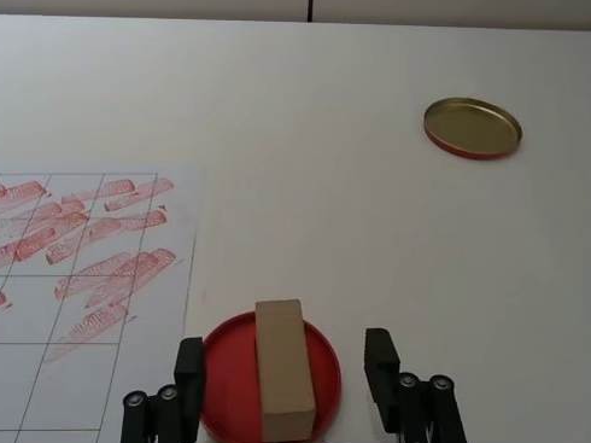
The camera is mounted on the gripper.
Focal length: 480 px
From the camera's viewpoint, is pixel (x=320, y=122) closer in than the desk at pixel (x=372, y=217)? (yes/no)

no

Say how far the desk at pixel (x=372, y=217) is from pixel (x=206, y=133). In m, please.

0.130 m

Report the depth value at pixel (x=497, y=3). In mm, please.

431 mm

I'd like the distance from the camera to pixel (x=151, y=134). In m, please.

0.325 m

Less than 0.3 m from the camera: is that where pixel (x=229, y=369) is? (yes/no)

yes

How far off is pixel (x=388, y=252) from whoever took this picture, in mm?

267 mm

